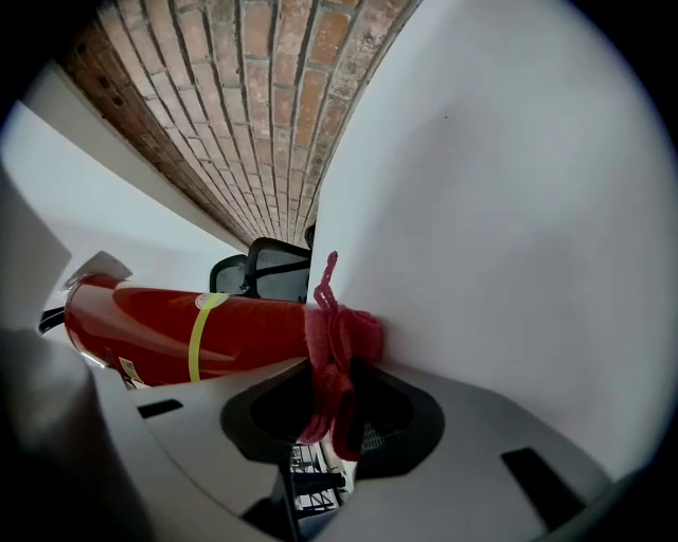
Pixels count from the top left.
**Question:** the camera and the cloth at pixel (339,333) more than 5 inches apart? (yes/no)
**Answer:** No

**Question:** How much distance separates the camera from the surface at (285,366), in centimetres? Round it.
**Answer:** Around 8 centimetres.

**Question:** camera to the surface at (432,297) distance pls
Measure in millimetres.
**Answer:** I'd say 78 millimetres.

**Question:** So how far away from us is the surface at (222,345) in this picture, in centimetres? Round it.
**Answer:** About 11 centimetres.

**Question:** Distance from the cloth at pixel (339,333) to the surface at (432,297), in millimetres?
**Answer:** Roughly 59 millimetres in a straight line.

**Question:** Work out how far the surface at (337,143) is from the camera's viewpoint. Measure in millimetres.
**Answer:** Somewhere near 364 millimetres.

